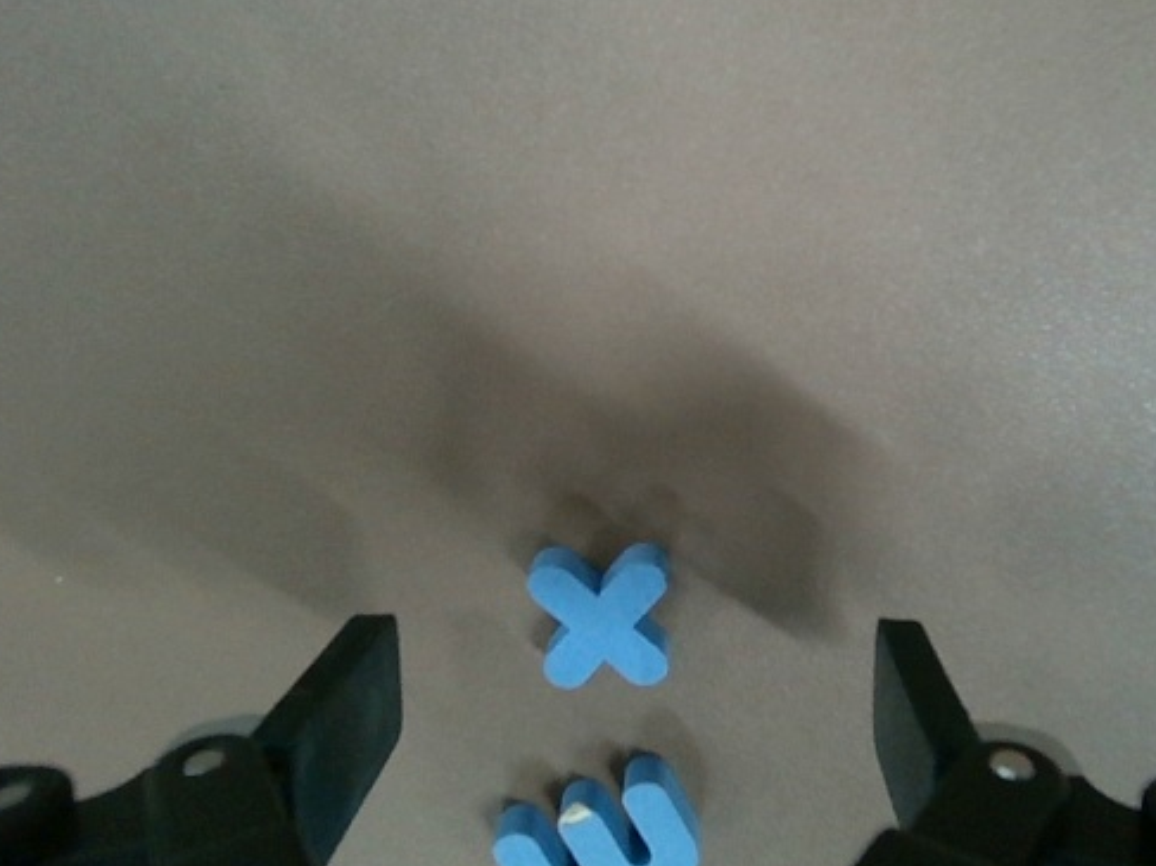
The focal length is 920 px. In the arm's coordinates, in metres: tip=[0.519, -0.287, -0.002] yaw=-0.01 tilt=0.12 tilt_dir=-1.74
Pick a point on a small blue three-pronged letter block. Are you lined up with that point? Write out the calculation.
Small blue three-pronged letter block: pixel (594, 855)
Going straight down, the gripper lands at: (635, 680)
Error right in the picture ≈ -0.010 m
Error up in the picture ≈ -0.036 m
Picture right, in the arm's axes = (cos(yaw), sin(yaw)) = (cos(-0.01), sin(-0.01)) = (1.000, -0.010)
Picture up, in the arm's axes = (-sin(yaw), cos(yaw)) = (0.010, 1.000)
Move = error right · picture right + error up · picture up = -0.010 · (1.000, -0.010) + (-0.036) · (0.010, 1.000) = (-0.010, -0.036) m
New position = tip + move = (0.519, -0.287) + (-0.010, -0.036) = (0.509, -0.323) m
Length of the move = √((-0.010)² + (-0.036)²) = 0.037 m
Lined up (within 0.02 m)? 0.037 ≥ 0.02, so no
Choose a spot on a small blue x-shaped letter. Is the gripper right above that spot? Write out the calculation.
Small blue x-shaped letter: pixel (599, 608)
Going straight down, the gripper lands at: (635, 680)
Error right in the picture ≈ -0.006 m
Error up in the picture ≈ 0.016 m
Picture right, in the arm's axes = (cos(yaw), sin(yaw)) = (cos(-0.01), sin(-0.01)) = (1.000, -0.010)
Picture up, in the arm's axes = (-sin(yaw), cos(yaw)) = (0.010, 1.000)
Move = error right · picture right + error up · picture up = -0.006 · (1.000, -0.010) + 0.016 · (0.010, 1.000) = (-0.006, 0.016) m
New position = tip + move = (0.519, -0.287) + (-0.006, 0.016) = (0.513, -0.271) m
Length of the move = √((-0.006)² + 0.016²) = 0.017 m
Lined up (within 0.02 m)? 0.017 < 0.02, so yes
